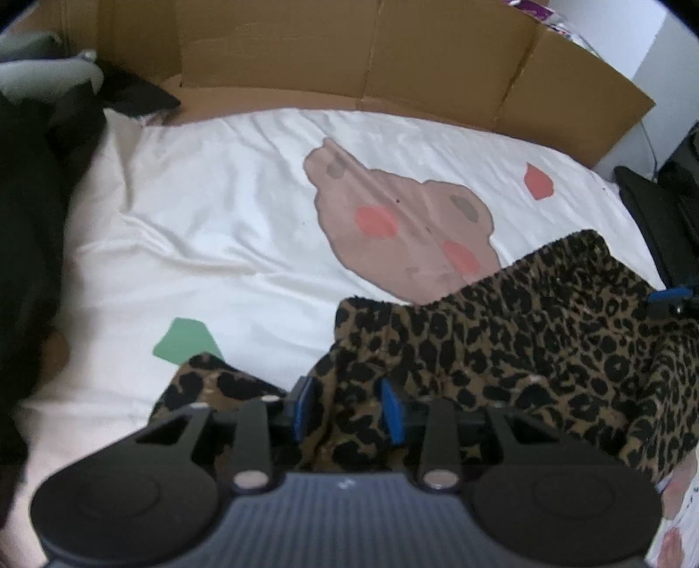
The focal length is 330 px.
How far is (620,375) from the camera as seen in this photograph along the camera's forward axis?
193 millimetres

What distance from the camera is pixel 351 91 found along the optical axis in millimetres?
410

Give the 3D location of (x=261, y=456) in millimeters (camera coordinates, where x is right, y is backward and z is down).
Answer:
(-20, -63, 36)

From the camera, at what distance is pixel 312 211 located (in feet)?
0.870

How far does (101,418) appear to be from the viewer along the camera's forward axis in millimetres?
150

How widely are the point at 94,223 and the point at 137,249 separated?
62 mm

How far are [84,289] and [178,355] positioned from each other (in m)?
0.099

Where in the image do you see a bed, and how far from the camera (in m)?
(210,245), 0.228 m

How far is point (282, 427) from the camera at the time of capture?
91 millimetres

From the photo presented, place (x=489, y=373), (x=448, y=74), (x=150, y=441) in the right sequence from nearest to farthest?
(x=150, y=441) → (x=489, y=373) → (x=448, y=74)

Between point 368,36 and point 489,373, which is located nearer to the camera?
point 489,373

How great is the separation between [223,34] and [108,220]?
325mm

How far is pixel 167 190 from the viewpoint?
248 millimetres

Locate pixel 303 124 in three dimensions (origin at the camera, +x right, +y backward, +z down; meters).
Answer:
(-0.055, -0.330, -0.193)

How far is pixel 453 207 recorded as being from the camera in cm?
30.1

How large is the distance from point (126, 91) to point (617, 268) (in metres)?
0.631

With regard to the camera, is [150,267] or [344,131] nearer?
[150,267]

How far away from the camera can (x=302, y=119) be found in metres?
0.335
